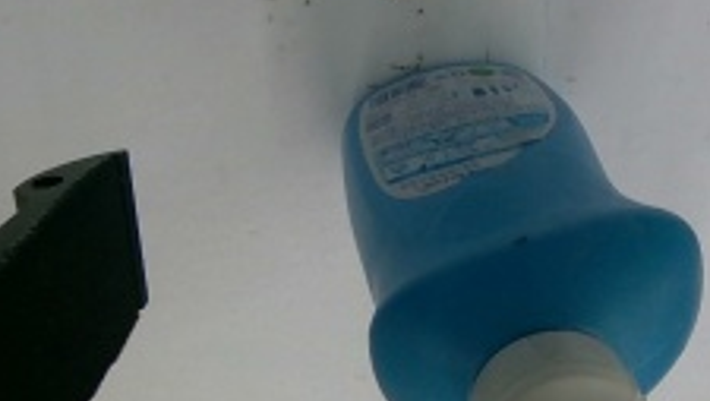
* **extra camera distance the spot at pixel [228, 285] compared to the spot at pixel [522, 355] (inches):** 8
* **the bottle at [509, 260] camera distance (inches):** 6
* **the spot at pixel [610, 380] observed depth (inches):** 5
* **measured depth of the spot at pixel [670, 115] (inches):** 12
